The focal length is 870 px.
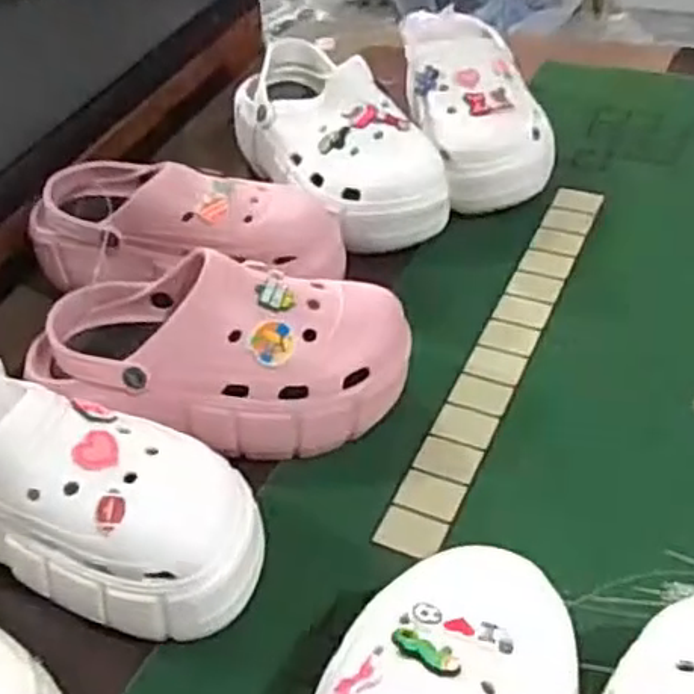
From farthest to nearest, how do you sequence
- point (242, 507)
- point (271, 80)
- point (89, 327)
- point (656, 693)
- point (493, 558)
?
point (271, 80) > point (89, 327) > point (242, 507) > point (493, 558) > point (656, 693)

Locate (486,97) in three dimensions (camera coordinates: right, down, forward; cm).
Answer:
(11.8, -21.2, 74.6)

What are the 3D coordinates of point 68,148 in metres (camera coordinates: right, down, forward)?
(-0.254, -0.181, 0.783)

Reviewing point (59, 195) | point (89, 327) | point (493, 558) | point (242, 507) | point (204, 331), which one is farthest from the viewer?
point (59, 195)

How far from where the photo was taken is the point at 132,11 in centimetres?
110.7

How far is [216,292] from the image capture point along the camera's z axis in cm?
54.6

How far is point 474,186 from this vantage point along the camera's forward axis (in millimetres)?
735

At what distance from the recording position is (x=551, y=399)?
59.7 centimetres

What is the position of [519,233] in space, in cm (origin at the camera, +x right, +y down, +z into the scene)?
(14.4, -9.5, 73.7)

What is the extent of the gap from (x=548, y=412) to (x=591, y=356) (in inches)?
2.52

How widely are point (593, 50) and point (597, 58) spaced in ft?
0.063

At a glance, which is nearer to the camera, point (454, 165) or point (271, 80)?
point (454, 165)

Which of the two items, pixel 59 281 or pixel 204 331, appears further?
pixel 59 281

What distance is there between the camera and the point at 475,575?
1.371ft

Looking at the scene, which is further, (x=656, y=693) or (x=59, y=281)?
(x=59, y=281)

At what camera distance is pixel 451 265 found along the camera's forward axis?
71.5 centimetres

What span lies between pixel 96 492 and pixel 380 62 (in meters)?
0.792

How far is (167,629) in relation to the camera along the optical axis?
470 millimetres

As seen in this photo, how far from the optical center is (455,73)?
2.475ft

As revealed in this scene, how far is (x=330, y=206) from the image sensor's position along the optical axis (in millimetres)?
700

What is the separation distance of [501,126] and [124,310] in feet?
1.156

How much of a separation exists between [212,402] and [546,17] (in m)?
0.918

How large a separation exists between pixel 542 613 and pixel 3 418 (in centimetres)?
29.7
